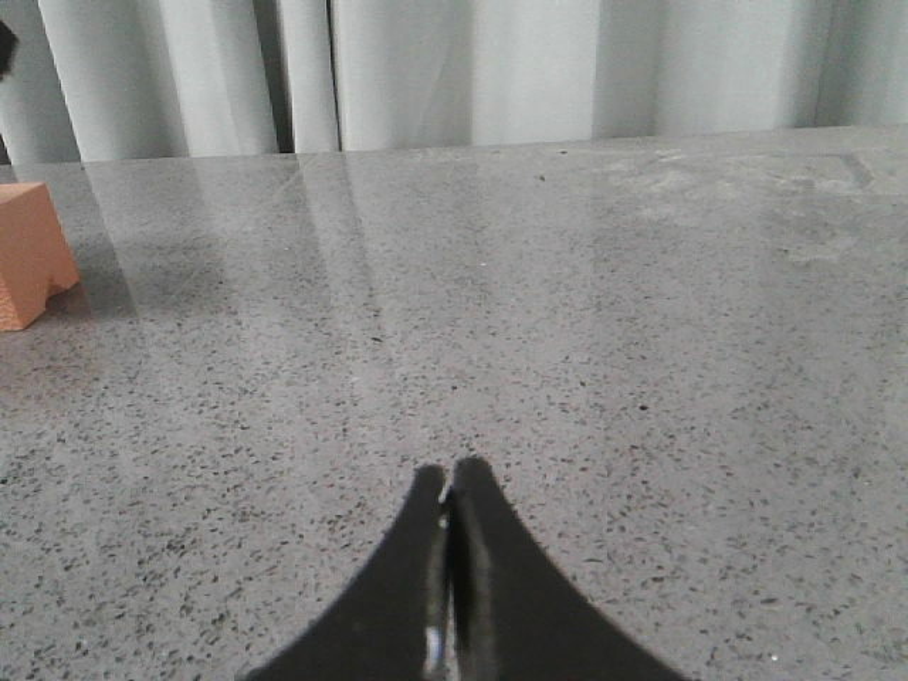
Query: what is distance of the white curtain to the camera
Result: ~63.9 cm
